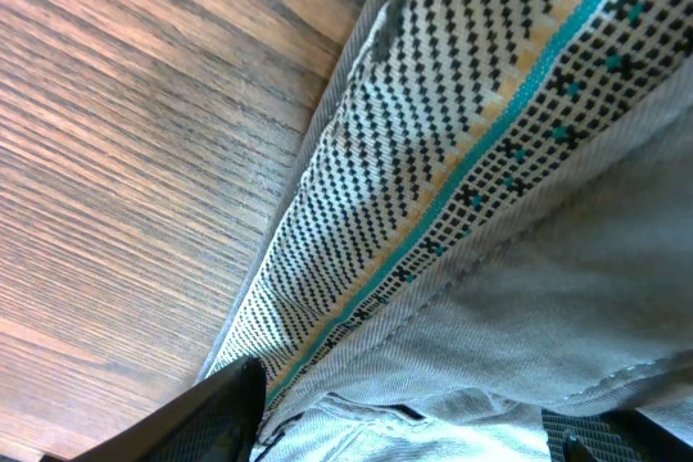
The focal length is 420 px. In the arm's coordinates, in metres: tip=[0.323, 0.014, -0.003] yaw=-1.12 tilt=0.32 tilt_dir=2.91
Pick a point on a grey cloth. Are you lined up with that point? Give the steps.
Grey cloth: pixel (625, 297)
Where the gripper would land: (404, 379)
Error right in the picture ≈ 0.037 m
Error up in the picture ≈ 0.035 m
Picture right, in the arm's axes = (cos(yaw), sin(yaw)) = (cos(-1.12), sin(-1.12)) = (0.436, -0.900)
Picture up, in the arm's axes = (-sin(yaw), cos(yaw)) = (0.900, 0.436)
Move = error right × picture right + error up × picture up = 0.037 × (0.436, -0.900) + 0.035 × (0.900, 0.436) = (0.048, -0.018) m
New position = tip + move = (0.323, 0.014) + (0.048, -0.018) = (0.371, -0.004) m
Distance to move = √(0.048² + (-0.018)²) = 0.051 m
Lined up (within 0.02 m)? 0.051 ≥ 0.02, so no
